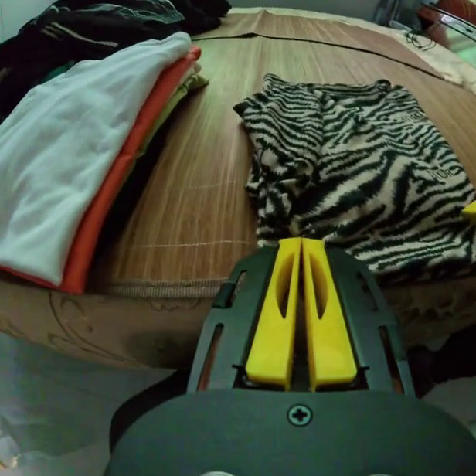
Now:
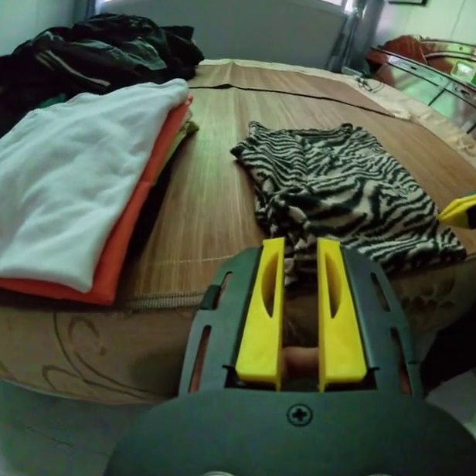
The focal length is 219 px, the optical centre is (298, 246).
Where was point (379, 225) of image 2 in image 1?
[401, 220]
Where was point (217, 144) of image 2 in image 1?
[224, 101]
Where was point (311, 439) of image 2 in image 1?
on the gripper
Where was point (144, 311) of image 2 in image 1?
[119, 298]
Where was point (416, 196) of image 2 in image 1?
[456, 182]
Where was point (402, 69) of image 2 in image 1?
[456, 30]
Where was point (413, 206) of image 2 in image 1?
[450, 195]
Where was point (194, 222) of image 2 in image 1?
[178, 198]
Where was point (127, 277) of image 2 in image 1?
[107, 259]
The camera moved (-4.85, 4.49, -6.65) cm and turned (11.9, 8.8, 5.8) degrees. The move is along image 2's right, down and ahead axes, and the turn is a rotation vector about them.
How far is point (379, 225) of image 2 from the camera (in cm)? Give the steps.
Match in image 1: (401, 220)
Lens distortion: too large to triangulate
Depth ≈ 35.8 cm
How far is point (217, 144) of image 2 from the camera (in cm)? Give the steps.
Match in image 1: (224, 101)
Lens distortion: too large to triangulate
Depth ≈ 47.9 cm
